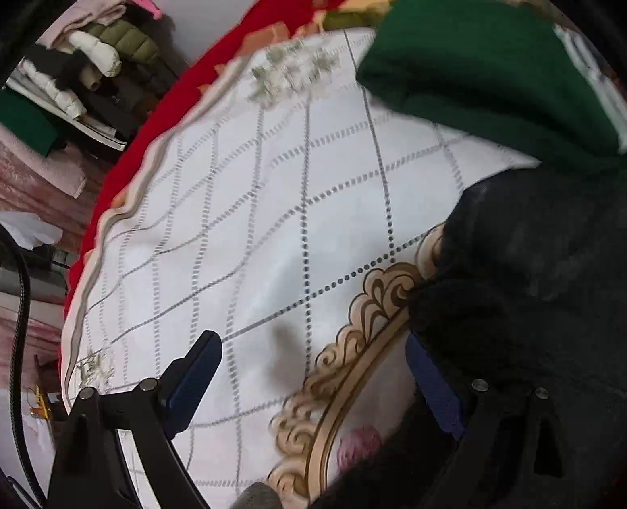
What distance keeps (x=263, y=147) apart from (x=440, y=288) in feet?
0.58

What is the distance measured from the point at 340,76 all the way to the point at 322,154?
0.11 m

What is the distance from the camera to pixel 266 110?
215mm

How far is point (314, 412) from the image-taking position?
13.0 cm

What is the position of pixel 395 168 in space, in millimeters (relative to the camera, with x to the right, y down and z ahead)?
(55, -58, 151)

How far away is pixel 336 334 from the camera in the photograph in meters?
0.14

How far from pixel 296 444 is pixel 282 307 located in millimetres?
95

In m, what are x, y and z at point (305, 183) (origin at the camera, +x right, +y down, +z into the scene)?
(-0.006, -0.051, 0.170)

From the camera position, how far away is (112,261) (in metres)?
0.21

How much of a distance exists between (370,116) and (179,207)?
0.19 meters

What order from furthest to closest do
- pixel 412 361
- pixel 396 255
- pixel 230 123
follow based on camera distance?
pixel 230 123
pixel 396 255
pixel 412 361

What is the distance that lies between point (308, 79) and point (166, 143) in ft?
0.63

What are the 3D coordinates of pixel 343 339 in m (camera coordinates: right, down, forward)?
(0.018, 0.051, 0.141)

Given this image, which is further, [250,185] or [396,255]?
[250,185]

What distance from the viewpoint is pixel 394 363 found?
0.13m

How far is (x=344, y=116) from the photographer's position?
18.0 cm

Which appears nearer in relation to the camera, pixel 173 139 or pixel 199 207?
pixel 199 207

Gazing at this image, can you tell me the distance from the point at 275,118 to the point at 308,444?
0.879ft

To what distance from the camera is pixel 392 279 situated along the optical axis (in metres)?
0.14

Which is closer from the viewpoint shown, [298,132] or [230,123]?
[298,132]

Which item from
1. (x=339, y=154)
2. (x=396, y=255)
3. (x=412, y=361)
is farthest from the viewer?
(x=339, y=154)

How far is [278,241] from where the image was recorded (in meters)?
0.16

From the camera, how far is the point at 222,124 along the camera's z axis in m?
0.23
